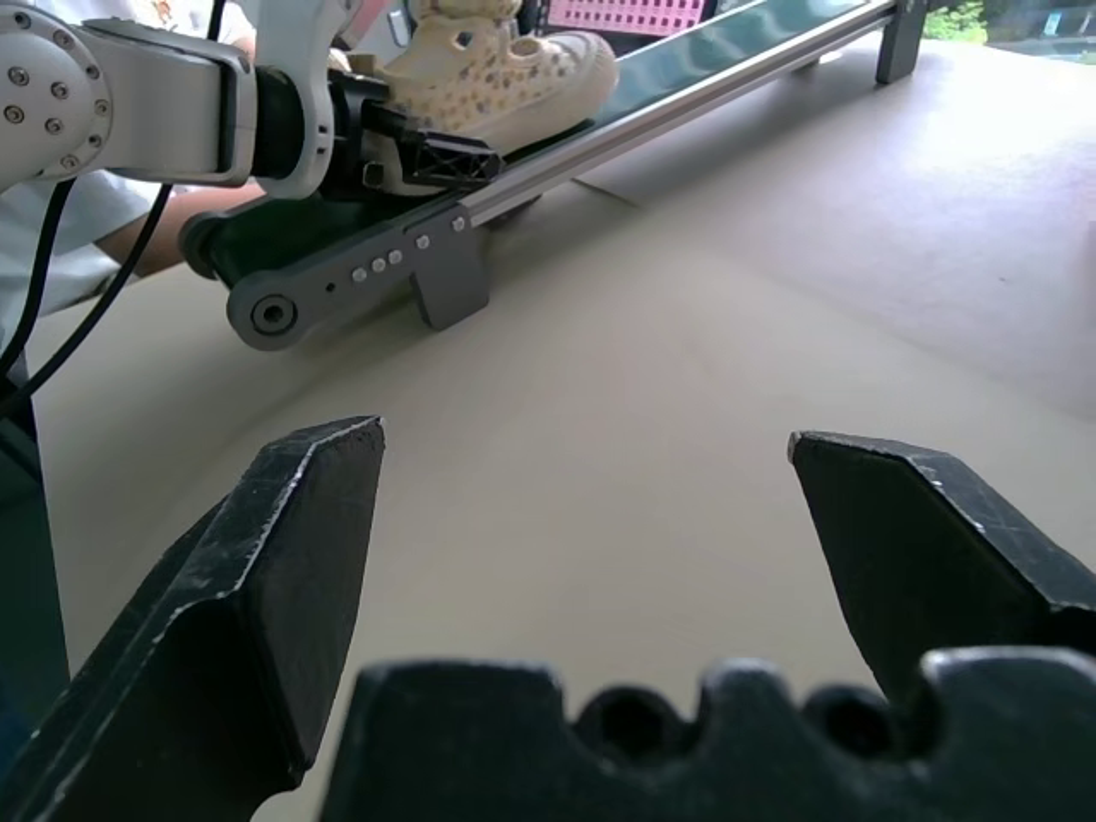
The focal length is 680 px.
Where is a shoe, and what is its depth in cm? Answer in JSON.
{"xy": [470, 77], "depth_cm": 34.4}
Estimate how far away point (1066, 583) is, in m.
0.059
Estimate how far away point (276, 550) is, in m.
0.062
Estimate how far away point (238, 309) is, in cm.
29.8
